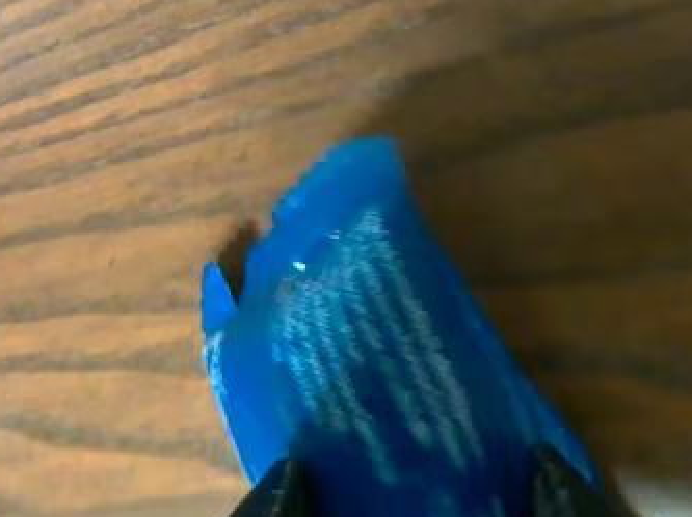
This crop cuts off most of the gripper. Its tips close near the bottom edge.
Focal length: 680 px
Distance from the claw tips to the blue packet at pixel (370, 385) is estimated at 2.0 cm.
